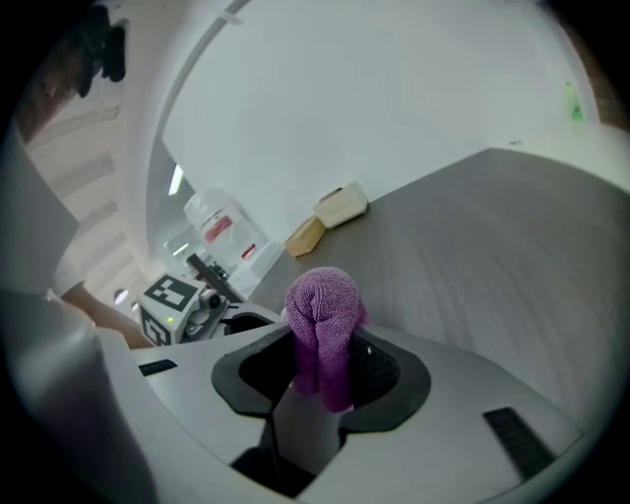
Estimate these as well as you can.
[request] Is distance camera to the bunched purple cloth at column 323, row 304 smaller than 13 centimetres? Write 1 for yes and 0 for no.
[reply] 1
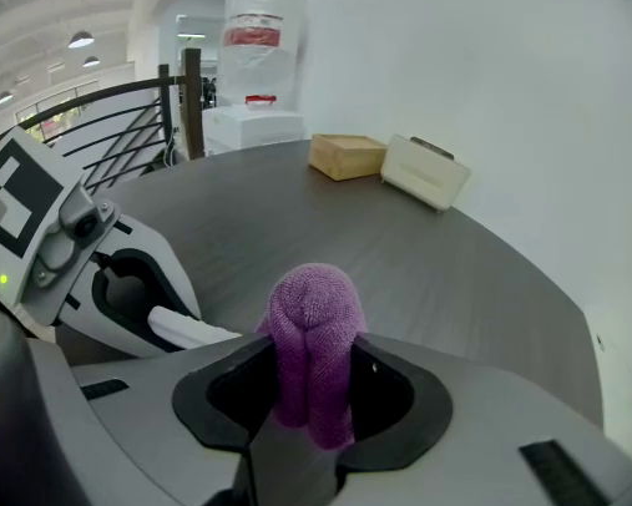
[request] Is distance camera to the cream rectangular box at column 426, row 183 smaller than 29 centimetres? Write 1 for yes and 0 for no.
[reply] 0
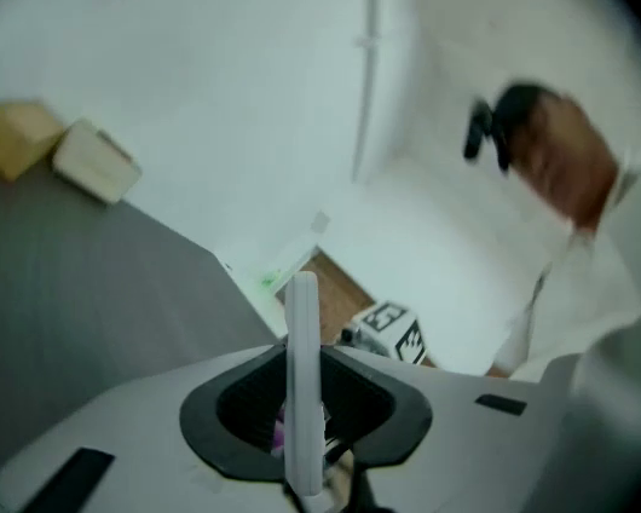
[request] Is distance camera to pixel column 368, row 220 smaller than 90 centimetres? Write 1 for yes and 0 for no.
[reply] 0
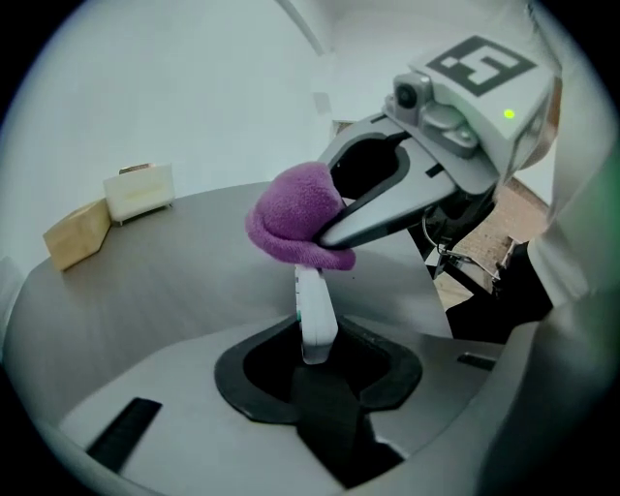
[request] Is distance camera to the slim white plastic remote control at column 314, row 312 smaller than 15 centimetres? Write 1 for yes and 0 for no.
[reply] 1
